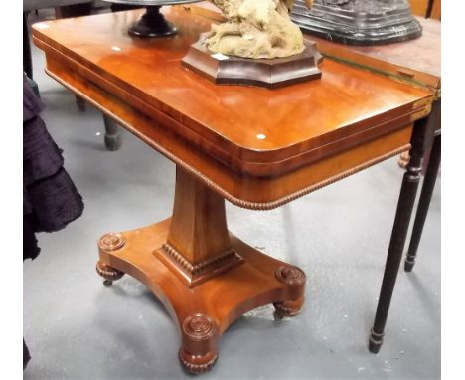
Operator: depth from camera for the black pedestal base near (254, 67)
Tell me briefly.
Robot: 1.77 meters, roughly.
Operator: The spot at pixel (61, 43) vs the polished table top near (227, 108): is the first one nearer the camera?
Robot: No
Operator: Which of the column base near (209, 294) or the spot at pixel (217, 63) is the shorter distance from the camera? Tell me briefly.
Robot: Going with the spot at pixel (217, 63).
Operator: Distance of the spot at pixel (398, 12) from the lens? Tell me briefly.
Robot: About 2.06 meters.
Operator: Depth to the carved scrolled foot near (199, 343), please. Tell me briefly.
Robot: Maybe 2.05 meters.
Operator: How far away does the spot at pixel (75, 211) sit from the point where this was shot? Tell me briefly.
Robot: 1.67 meters or so.
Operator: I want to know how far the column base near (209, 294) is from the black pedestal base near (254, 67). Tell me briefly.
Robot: Straight line: 0.69 meters.
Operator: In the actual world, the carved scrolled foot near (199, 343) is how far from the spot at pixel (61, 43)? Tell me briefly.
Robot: About 0.81 meters, straight-line.
